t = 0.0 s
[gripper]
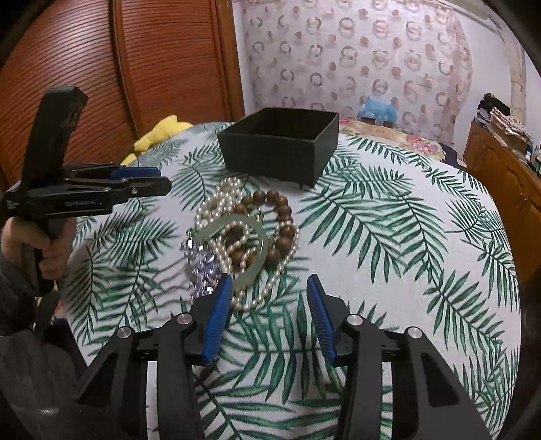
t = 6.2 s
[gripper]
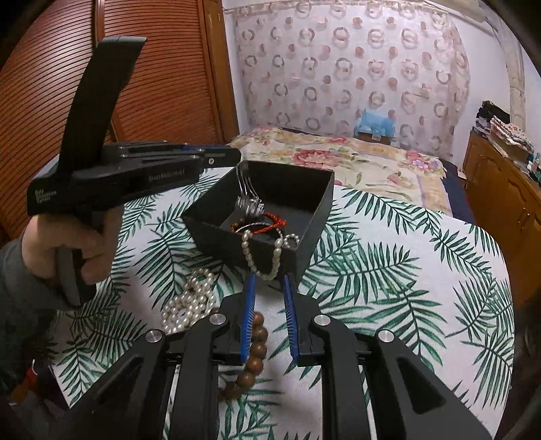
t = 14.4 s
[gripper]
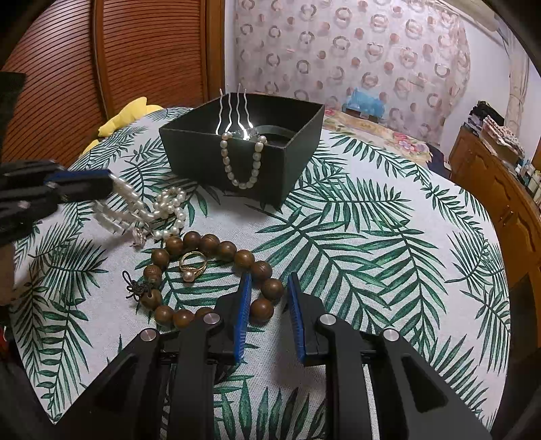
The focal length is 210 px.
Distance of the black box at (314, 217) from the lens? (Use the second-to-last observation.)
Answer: Approximately 181 mm
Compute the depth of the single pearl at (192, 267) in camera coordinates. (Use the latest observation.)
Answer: Approximately 134 mm
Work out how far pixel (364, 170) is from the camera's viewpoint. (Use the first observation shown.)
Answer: Approximately 249 mm
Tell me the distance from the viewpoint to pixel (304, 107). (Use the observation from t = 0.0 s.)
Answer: Approximately 1922 mm
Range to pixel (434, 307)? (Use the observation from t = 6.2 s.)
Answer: Approximately 145 mm
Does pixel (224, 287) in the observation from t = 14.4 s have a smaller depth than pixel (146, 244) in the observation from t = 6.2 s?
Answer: Yes
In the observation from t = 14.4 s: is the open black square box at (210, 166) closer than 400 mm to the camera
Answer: Yes
